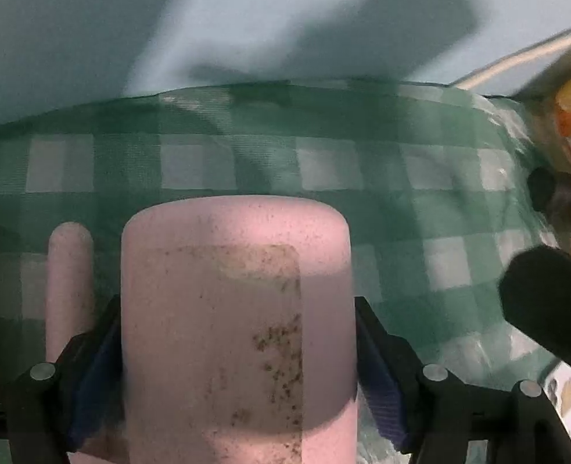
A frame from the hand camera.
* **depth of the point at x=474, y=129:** 23 cm
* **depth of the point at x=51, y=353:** 11 cm
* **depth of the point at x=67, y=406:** 6 cm
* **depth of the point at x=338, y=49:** 17 cm
